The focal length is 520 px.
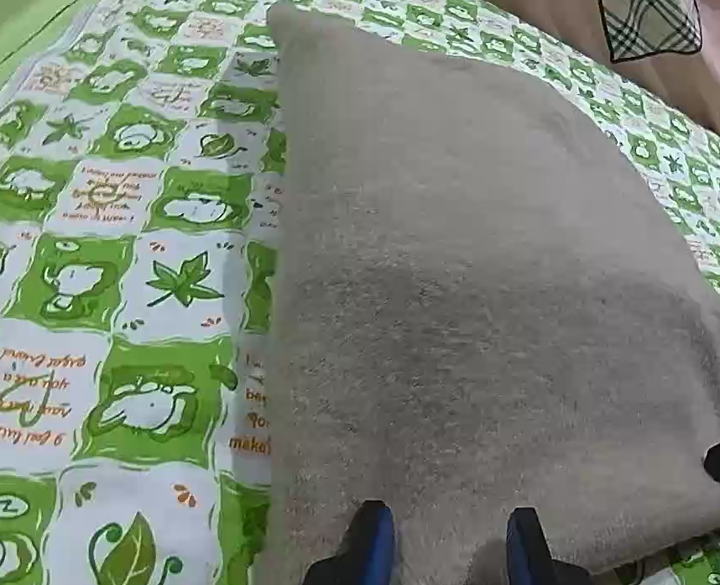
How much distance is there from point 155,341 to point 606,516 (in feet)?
0.492

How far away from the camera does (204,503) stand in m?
0.121

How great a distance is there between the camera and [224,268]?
0.609 feet

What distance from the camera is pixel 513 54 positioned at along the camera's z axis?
1.614 ft

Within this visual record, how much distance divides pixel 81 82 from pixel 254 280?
18.5 centimetres

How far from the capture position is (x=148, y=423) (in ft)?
0.436

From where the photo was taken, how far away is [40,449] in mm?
116

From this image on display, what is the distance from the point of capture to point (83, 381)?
136 mm

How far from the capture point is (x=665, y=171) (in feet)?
1.490

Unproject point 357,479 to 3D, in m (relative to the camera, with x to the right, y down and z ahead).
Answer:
(-0.001, 0.046, 0.122)

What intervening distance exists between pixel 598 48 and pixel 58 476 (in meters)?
0.707

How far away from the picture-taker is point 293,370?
13.8cm

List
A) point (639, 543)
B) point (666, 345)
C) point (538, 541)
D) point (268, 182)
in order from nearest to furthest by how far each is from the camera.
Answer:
1. point (538, 541)
2. point (639, 543)
3. point (666, 345)
4. point (268, 182)

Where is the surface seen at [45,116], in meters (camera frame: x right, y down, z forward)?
(-0.164, -0.097, 0.221)

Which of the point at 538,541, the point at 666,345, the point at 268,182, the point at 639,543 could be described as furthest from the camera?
the point at 268,182

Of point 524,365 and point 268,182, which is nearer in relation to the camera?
point 524,365

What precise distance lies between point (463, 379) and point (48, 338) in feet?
0.424

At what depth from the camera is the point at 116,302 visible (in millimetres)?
161

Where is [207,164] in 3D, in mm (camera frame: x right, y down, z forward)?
(-72, -61, 230)

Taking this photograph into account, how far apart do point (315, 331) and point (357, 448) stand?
0.113ft

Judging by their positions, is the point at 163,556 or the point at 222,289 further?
the point at 222,289

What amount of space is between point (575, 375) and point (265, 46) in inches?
12.05

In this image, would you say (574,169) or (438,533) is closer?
(438,533)
